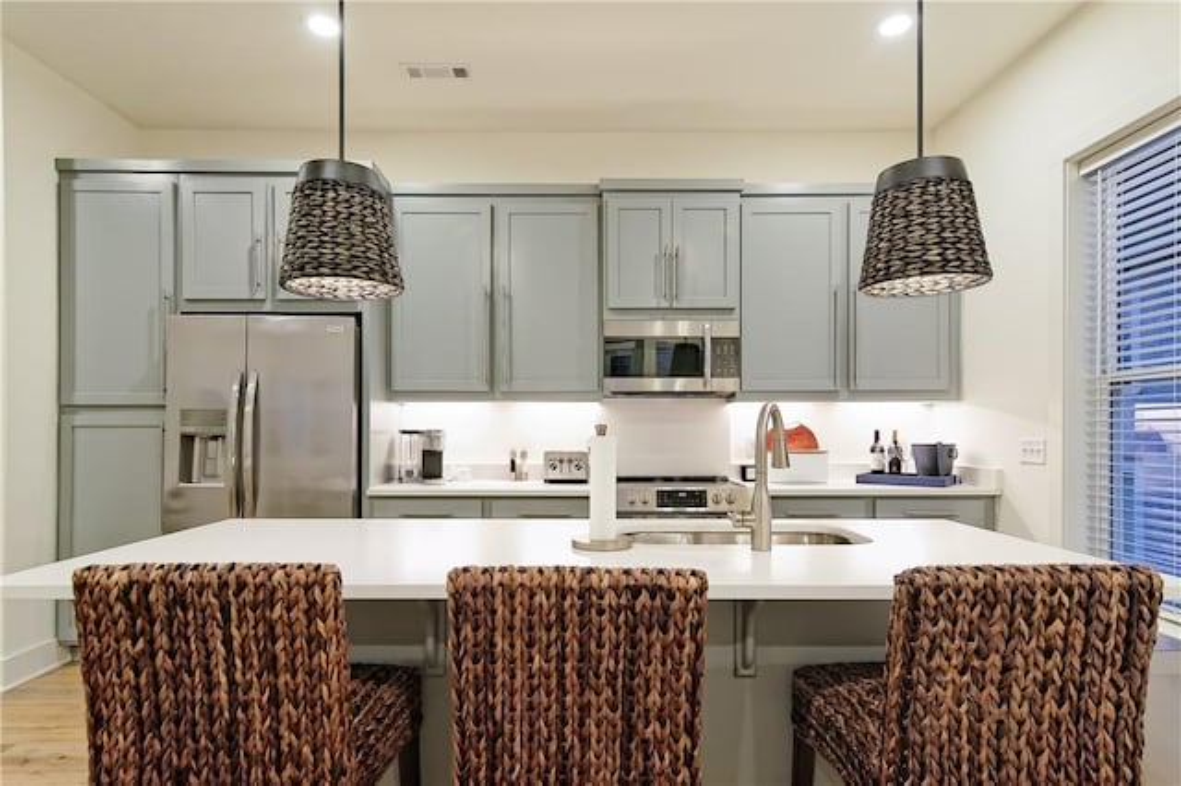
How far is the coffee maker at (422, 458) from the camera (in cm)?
377.0
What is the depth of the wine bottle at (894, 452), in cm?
370.4
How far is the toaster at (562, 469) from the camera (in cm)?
362.3
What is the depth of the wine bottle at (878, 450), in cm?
383.8
